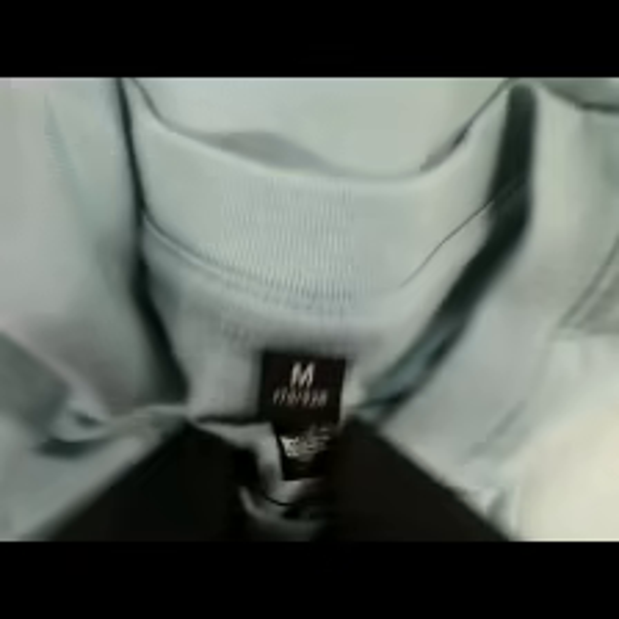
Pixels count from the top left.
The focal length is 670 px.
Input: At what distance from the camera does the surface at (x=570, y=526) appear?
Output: 20cm
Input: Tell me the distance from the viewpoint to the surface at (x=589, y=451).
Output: 19cm
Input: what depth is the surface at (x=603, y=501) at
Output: 19cm
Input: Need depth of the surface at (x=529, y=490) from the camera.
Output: 19cm
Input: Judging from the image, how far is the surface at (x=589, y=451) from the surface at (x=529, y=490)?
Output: 2cm
